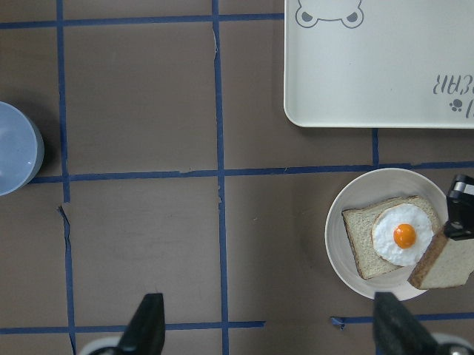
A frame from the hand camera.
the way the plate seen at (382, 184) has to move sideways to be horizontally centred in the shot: left.
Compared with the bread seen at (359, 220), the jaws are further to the left in the image.
